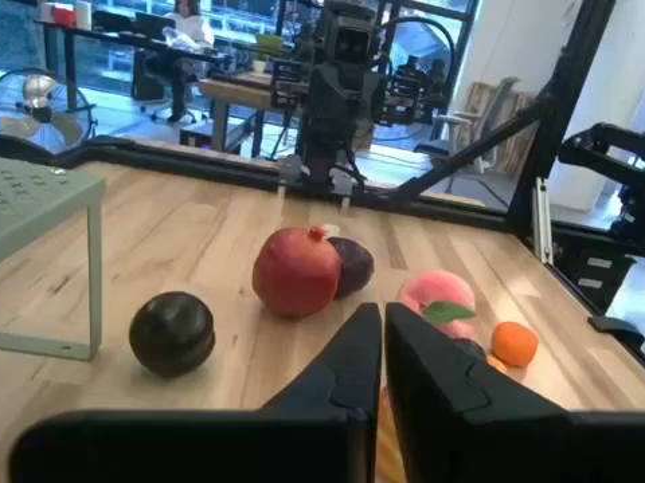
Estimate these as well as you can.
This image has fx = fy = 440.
<question>Seen from behind a backlit sign showing this photo, does the dark purple fruit located at (355, 256) appear to the left or right of the small orange fruit located at (513, 337)?</question>
<answer>right</answer>
<question>Passing an item from the spot of the dark purple fruit located at (355, 256) to the spot of the small orange fruit located at (513, 337), which image direction does it move: right or left?</question>
<answer>right</answer>
<question>Does a band rising from the image's bottom edge touch the dark purple fruit located at (355, 256) before it touches the small orange fruit located at (513, 337)?</question>
<answer>no</answer>
